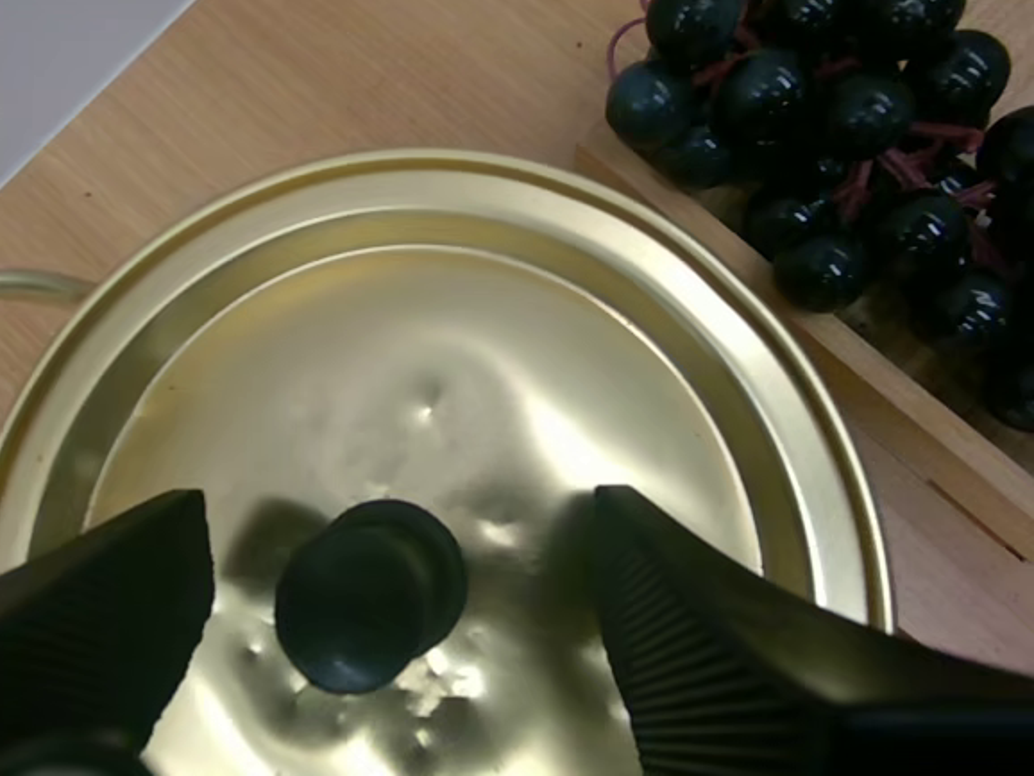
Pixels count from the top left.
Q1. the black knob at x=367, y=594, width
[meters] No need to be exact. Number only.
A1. 0.02

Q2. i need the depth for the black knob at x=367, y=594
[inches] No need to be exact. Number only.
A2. 4

